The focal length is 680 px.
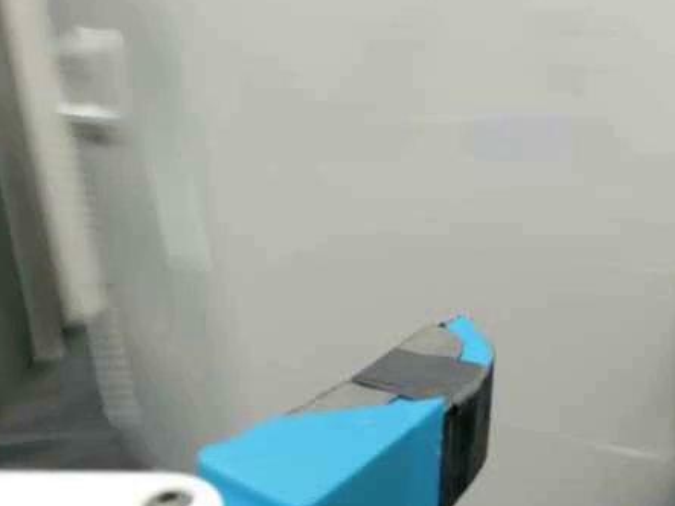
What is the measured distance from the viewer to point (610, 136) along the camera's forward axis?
27.7 centimetres

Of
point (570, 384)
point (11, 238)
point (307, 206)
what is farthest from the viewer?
point (11, 238)

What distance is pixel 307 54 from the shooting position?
213 mm

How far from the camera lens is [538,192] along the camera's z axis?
0.857 ft

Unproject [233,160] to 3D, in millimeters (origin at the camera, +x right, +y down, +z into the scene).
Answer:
(-34, -31, 229)

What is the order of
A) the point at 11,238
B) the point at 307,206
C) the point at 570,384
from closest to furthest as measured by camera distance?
the point at 307,206
the point at 570,384
the point at 11,238

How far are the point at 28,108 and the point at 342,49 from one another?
96.9 centimetres

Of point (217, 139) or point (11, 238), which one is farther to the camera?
point (11, 238)

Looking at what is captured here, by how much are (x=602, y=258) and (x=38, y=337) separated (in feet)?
3.226

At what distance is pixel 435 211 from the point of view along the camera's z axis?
0.238m

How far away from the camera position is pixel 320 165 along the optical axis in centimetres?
21.9

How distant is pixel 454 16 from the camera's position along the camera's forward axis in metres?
0.229

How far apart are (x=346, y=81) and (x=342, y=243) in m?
0.052

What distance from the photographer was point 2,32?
3.342ft

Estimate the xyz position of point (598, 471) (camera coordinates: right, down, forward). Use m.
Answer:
(0.123, 0.104, 0.318)

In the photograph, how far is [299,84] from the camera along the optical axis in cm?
21.3

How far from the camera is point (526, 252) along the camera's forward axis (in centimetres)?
26.4

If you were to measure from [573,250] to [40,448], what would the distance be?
0.446 metres

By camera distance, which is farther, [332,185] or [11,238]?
[11,238]

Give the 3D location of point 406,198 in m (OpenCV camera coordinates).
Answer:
(0.024, -0.019, 0.232)

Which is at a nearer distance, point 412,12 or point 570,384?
point 412,12

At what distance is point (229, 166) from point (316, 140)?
0.107 ft
